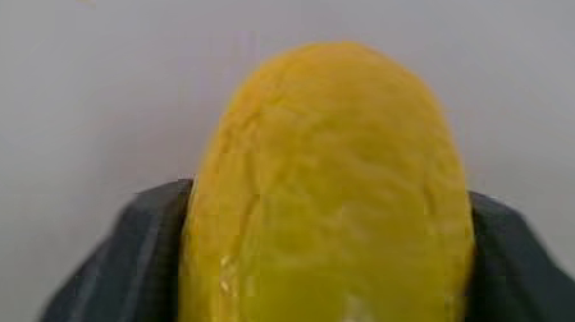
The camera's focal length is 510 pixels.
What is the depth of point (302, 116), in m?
0.069
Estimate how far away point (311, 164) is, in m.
0.065
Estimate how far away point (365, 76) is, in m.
0.076
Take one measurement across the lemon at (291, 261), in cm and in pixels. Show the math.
Physical size ≈ 3.8 cm
Endpoints: (182, 254), (467, 273)
Size in pixels = √((467 − 182)² + (273 − 254)²) = 286 px
